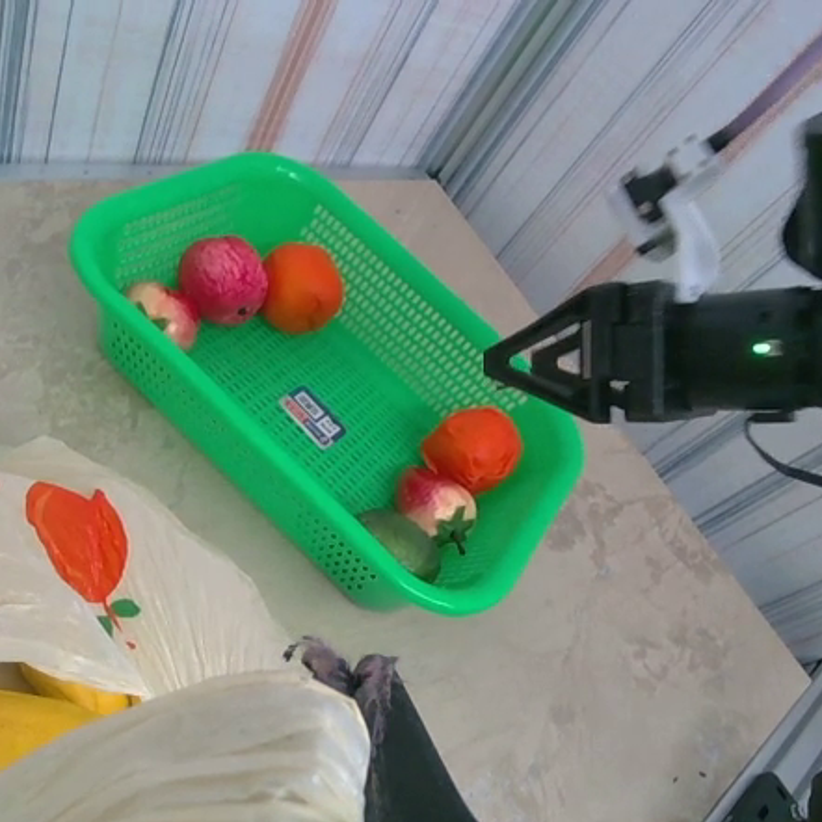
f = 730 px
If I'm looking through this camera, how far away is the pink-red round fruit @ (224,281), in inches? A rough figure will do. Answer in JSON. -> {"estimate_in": 22}
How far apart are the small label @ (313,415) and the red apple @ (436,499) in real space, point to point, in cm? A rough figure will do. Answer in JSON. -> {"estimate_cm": 13}
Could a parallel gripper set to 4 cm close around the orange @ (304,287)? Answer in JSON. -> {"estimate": false}
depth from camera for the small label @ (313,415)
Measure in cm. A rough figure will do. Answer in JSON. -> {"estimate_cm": 59}
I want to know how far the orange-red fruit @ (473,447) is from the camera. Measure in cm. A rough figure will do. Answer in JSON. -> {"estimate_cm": 57}
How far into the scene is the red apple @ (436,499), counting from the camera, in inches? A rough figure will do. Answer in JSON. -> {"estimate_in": 21}
